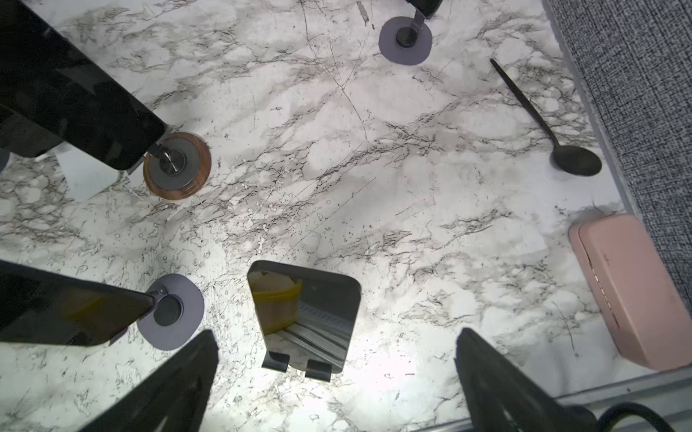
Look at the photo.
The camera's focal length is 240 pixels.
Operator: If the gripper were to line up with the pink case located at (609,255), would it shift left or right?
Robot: right
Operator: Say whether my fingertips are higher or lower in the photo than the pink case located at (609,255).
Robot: The fingertips are lower in the photo.
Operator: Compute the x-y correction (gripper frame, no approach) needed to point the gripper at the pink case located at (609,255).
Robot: It's 33.1 cm to the right and 9.2 cm down in the gripper's frame.
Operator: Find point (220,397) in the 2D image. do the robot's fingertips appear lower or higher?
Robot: The robot's fingertips are higher in the 2D image.
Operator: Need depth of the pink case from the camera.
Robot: Depth: 28.9 cm.
